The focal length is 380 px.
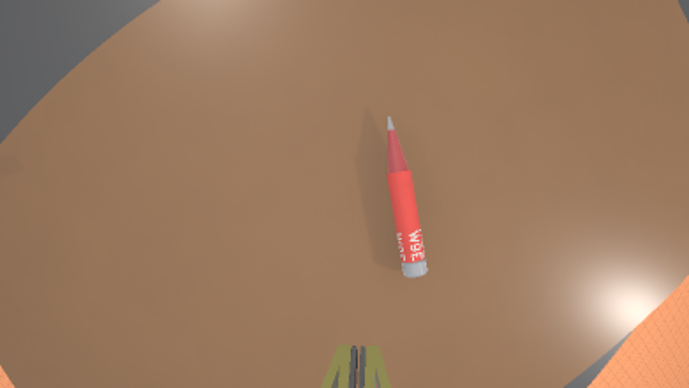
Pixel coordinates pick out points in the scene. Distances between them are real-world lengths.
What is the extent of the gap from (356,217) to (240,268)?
0.251 ft

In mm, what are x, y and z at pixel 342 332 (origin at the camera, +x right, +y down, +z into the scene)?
(-2, 85, 227)

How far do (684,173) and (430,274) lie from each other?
0.825 feet

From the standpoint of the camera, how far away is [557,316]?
235mm

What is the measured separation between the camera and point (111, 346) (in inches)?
8.58

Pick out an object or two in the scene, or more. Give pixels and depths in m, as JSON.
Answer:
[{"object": "marker", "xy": [404, 208], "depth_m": 0.212}]

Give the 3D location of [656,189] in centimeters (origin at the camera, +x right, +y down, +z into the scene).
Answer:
(25.0, -1.2, 23.7)

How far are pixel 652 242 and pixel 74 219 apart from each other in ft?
1.42

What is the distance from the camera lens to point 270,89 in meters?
0.22

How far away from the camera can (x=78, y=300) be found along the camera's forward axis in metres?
0.22

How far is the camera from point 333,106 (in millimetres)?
222

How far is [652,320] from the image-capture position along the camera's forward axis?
1.14 metres

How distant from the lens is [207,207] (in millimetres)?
219

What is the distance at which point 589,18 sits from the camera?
0.23 meters
